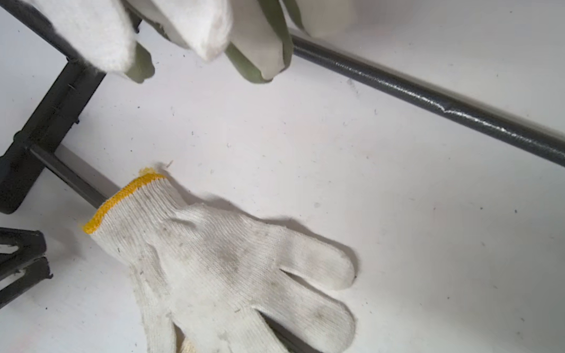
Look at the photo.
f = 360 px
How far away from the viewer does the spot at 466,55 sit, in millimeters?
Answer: 260 millimetres
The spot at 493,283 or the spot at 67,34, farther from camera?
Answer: the spot at 493,283
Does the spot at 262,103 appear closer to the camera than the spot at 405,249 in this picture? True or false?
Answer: false
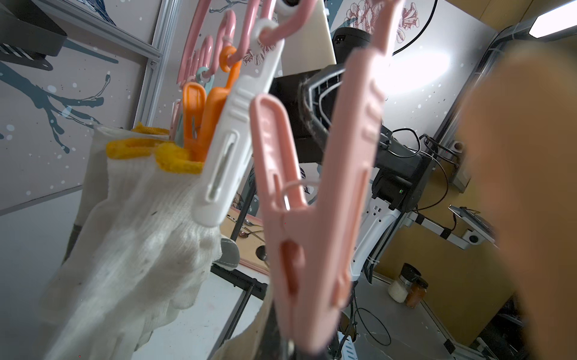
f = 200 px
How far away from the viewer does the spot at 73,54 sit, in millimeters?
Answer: 496 millimetres
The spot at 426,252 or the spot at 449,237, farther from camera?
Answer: the spot at 426,252
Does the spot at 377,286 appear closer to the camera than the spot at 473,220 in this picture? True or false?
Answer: false
